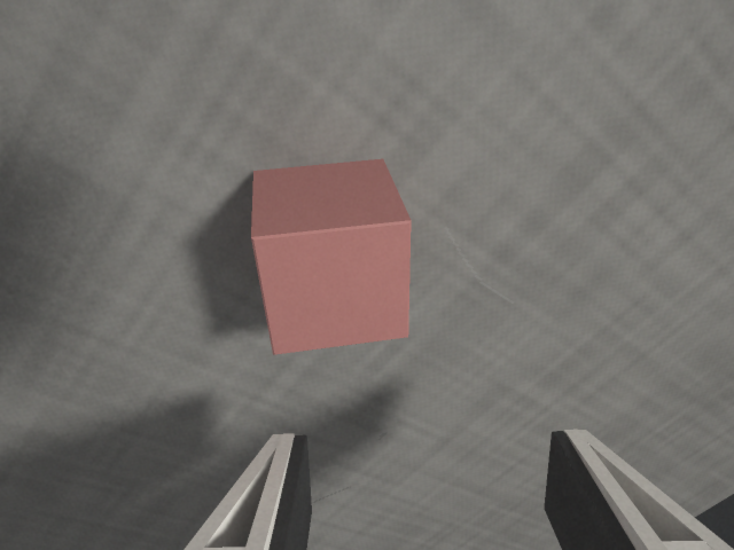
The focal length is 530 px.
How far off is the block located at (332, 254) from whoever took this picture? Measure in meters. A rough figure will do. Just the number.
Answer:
0.09
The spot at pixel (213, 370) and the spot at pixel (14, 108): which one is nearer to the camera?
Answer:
spot at pixel (14, 108)
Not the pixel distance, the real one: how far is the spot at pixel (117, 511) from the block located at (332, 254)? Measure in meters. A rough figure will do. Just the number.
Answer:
0.12
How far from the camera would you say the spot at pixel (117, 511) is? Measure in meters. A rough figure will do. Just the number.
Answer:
0.16
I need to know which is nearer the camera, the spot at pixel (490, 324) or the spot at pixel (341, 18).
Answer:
spot at pixel (341, 18)
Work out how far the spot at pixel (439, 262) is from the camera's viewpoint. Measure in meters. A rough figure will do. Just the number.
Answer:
0.12
